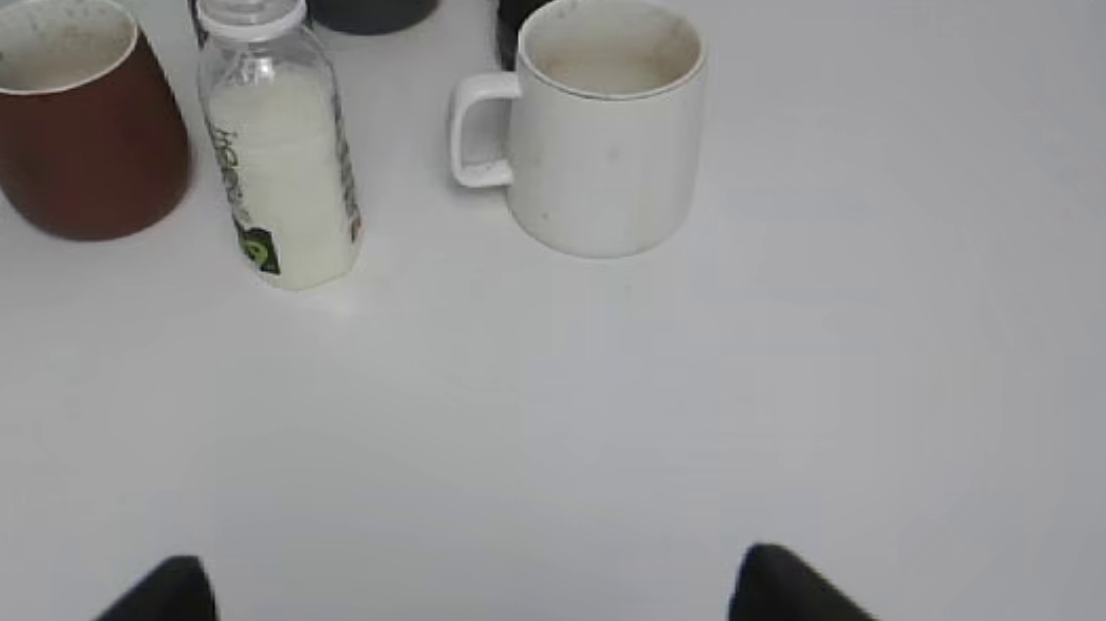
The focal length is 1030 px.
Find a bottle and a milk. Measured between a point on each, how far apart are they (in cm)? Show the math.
Bottle: pixel (266, 76), depth: about 38.7 cm
Milk: pixel (281, 146), depth: about 40.3 cm
Offset in the image plane: about 2.2 cm
Depth offset = 40.3 - 38.7 = 1.6 cm
Distance = sqrt(offset in the image plane^2 + depth offset^2) = sqrt(2.2^2 + 1.6^2) = 2.7 cm
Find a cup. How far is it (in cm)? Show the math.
Pixel: (599, 171)
Edges: (451, 109), (700, 134)
Span in pixels = sqrt((700 - 451)^2 + (134 - 109)^2) = 250 px
Actual span: about 10.8 cm
Depth = focal length * actual span / span in pixels = 1030 * 10.8 / 250 = 44.5 cm
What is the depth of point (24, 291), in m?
0.467
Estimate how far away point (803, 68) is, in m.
0.559
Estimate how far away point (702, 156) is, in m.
0.516
